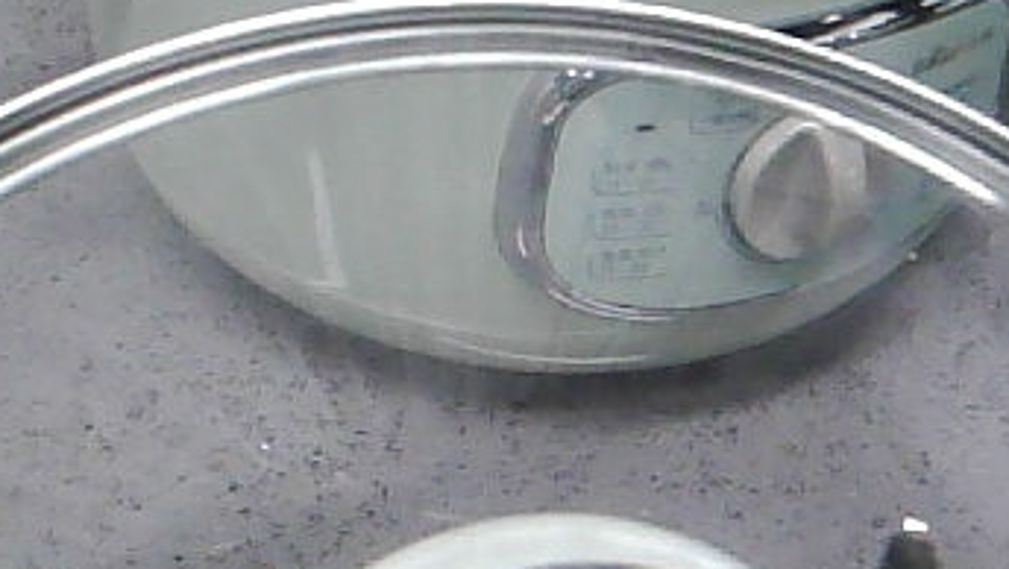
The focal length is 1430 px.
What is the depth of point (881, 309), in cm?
39.7
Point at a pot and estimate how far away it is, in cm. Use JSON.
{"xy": [608, 227], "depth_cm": 29.7}
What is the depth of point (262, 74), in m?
0.17
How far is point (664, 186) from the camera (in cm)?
29.1
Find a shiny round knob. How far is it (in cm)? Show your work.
Location: (799, 183)
Edges: (728, 189), (866, 189)
Span in pixels = 866 − 728 = 138 px
Real span ≈ 2.8 cm
Distance from the camera = focal length × real span / span in pixels = 1430 × 2.8 / 138 = 29.0 cm
